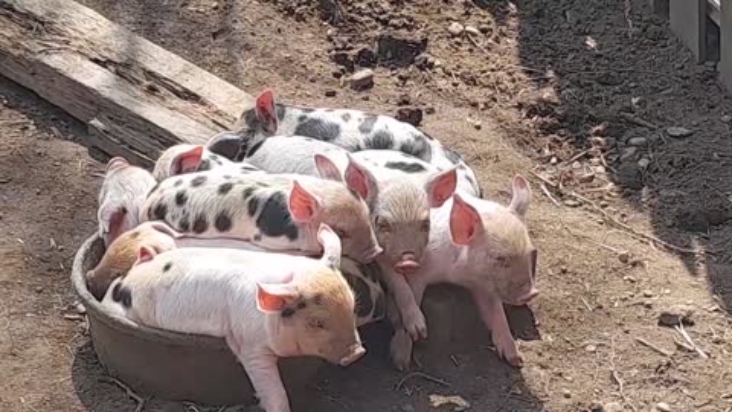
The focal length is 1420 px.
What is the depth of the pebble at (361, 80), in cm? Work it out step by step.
Edges: (349, 78), (373, 78)
True span ≈ 10.4 cm
Span in the image = 373 - 349 = 24 px
Depth = focal length × true span / span in the image = 1420 × 10.4 / 24 = 615.3 cm
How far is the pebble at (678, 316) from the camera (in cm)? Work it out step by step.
Edges: (657, 317), (693, 315)
True span ≈ 11.6 cm
Span in the image = √((693 - 657)² + (317 - 315)²) = 36 px
Depth = focal length × true span / span in the image = 1420 × 11.6 / 36 = 457.6 cm
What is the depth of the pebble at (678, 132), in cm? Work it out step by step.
Edges: (665, 131), (692, 131)
True span ≈ 11.0 cm
Span in the image = 692 - 665 = 27 px
Depth = focal length × true span / span in the image = 1420 × 11.0 / 27 = 578.5 cm
